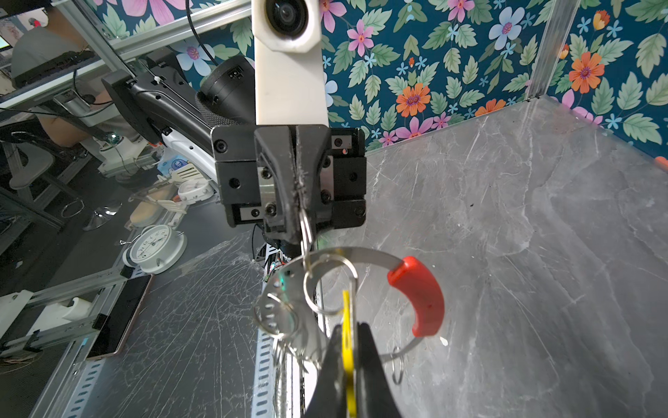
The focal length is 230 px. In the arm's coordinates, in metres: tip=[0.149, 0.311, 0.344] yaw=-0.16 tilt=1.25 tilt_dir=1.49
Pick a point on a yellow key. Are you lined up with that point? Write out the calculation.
Yellow key: pixel (346, 304)
Where the gripper would land, going straight down: (401, 413)
Gap right in the image ≈ 0.003 m
Gap up in the image ≈ 0.006 m
Image right, in the arm's axes = (cos(yaw), sin(yaw)) = (cos(-0.16), sin(-0.16)) = (0.987, -0.159)
Image up, in the arm's axes = (-sin(yaw), cos(yaw)) = (0.159, 0.987)
Move = gap right × image right + gap up × image up = 0.003 × (0.987, -0.159) + 0.006 × (0.159, 0.987) = (0.004, 0.005) m
New position = tip + move = (0.149, 0.311) + (0.004, 0.005) = (0.153, 0.316) m
Length of the move = √(0.004² + 0.005²) = 0.006 m
Lined up (within 0.02 m)? 0.006 < 0.02, so yes
